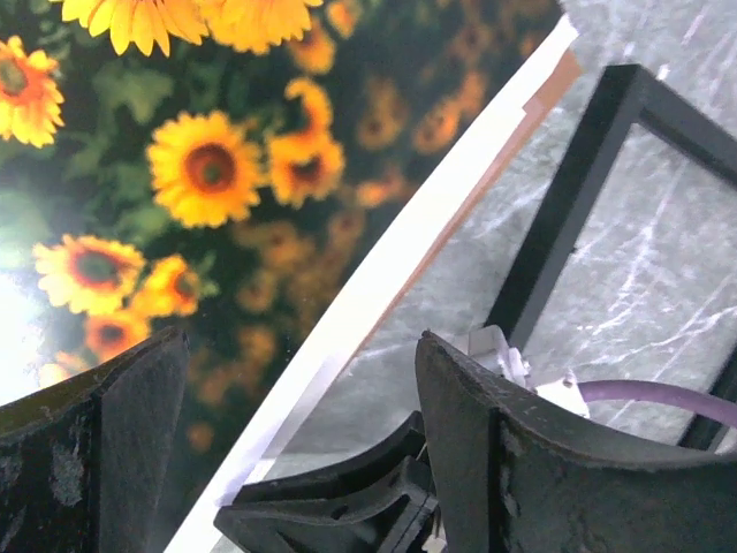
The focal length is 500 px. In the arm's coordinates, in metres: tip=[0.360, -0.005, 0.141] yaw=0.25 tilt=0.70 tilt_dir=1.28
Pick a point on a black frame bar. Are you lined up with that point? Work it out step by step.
Black frame bar: at (635, 100)
Where the gripper would land if lowered straight down: (214, 245)
Offset right in the picture ≈ 0.263 m
Offset up in the picture ≈ 0.077 m
Picture right, in the arm's axes = (cos(yaw), sin(yaw)) = (cos(0.25), sin(0.25)) = (0.969, 0.247)
Picture up, in the arm's axes = (-sin(yaw), cos(yaw)) = (-0.247, 0.969)
Move = offset right * picture right + offset up * picture up = 0.263 * (0.969, 0.247) + 0.077 * (-0.247, 0.969) = (0.236, 0.140) m
New position = tip + move = (0.360, -0.005) + (0.236, 0.140) = (0.596, 0.135) m
Length of the move = sqrt(0.236^2 + 0.140^2) = 0.274 m
Lined up (within 0.02 m)? 0.274 >= 0.02, so no
